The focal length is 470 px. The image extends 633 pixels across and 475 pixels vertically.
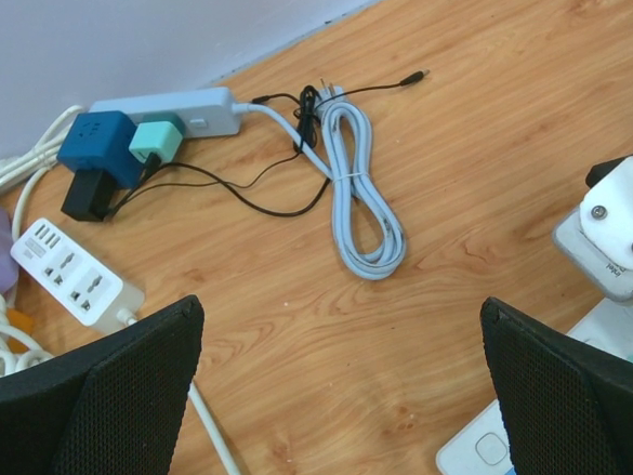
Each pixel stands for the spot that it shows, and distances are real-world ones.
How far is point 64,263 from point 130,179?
4.29 inches

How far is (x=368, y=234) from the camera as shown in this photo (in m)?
0.398

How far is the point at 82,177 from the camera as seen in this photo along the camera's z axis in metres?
0.487

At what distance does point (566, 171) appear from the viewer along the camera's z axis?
36.6 cm

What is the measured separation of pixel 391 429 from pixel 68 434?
0.273 m

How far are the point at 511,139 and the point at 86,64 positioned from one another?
17.99 inches

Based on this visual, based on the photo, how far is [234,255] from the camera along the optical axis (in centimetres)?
43.1

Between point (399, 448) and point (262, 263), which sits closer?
point (399, 448)

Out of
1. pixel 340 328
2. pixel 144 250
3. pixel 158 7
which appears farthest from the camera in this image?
pixel 158 7

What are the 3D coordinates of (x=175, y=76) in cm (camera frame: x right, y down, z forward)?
(-16.9, -19.5, 57.6)

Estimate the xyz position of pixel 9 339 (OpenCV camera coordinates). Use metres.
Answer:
(-0.265, 0.088, 0.413)

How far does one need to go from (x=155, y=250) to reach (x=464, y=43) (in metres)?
0.373

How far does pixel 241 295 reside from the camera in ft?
1.340

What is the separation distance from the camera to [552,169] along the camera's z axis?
371 millimetres

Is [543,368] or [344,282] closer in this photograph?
[543,368]

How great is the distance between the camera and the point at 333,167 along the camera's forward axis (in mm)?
410

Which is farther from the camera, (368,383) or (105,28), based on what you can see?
(105,28)

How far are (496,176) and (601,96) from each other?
118 mm

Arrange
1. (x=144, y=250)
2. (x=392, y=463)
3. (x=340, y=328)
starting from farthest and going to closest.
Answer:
(x=144, y=250)
(x=340, y=328)
(x=392, y=463)

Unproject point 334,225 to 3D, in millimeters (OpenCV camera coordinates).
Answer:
(16, -10, 387)

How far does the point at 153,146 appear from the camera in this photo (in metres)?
0.466

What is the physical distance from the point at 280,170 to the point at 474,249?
0.204 m

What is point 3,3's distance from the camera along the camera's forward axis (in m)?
0.463
